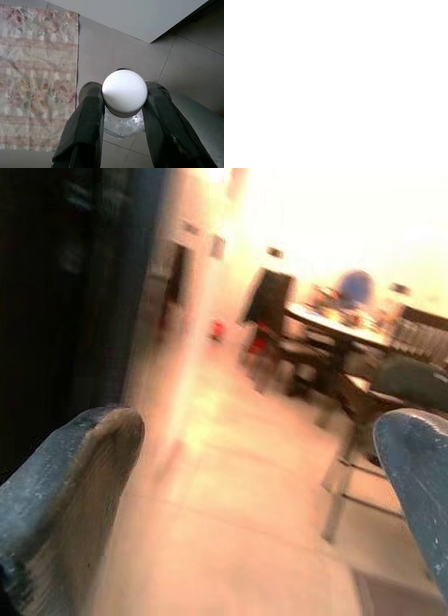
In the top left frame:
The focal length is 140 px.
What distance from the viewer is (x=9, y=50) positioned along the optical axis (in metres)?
0.611

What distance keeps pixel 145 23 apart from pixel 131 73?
42.4cm

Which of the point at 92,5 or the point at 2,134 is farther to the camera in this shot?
the point at 2,134

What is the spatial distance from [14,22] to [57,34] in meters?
0.186

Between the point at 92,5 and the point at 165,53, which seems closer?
the point at 92,5

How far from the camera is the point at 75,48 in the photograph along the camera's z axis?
0.621 metres

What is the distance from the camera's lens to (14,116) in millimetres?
626

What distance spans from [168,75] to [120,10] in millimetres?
369

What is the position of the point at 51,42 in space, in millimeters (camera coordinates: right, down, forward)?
(-265, -180, 616)

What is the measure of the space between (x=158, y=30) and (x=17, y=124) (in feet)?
2.295

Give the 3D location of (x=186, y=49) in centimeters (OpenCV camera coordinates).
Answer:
(34.2, -15.7, 64.4)

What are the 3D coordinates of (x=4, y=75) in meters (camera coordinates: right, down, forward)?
(-0.471, -0.039, 0.614)

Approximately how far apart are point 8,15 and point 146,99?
764 millimetres

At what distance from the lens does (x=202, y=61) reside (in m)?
0.654

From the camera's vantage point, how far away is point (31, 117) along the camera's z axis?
2.065ft

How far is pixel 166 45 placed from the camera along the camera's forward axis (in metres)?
0.636

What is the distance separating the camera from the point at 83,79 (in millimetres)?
632

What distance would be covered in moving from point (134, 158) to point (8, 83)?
0.670 metres

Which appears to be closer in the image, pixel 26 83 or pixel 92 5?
pixel 92 5

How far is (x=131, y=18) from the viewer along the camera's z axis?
0.457m

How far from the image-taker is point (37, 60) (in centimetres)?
61.8
